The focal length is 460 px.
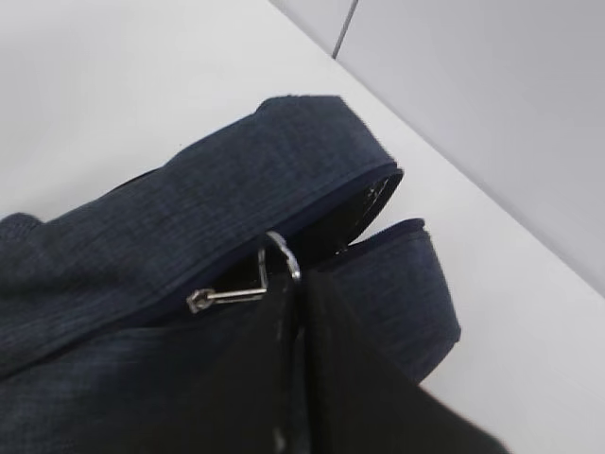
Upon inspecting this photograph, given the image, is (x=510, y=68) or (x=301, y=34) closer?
(x=510, y=68)

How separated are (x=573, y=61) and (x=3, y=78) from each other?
0.513 m

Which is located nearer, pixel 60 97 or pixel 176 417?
pixel 176 417

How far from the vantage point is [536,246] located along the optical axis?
1.561ft

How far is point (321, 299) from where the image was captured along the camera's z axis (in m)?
0.101

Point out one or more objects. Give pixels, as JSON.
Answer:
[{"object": "zipper slider", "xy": [199, 299]}]

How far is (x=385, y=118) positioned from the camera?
535 mm

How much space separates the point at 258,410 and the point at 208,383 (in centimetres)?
1.2

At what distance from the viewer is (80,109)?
17.43 inches

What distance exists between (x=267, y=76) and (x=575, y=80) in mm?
306

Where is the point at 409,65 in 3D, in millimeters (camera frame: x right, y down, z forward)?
(116, -159, 515)

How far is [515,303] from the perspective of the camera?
427mm

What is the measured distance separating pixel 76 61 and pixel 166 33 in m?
0.106

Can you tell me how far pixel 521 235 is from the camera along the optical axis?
0.479 m

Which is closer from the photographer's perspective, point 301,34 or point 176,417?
point 176,417

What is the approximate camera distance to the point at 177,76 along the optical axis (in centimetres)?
49.6

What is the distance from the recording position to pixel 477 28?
0.445 m

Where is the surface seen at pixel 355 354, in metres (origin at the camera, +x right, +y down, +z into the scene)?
(0.009, 0.025, 0.081)
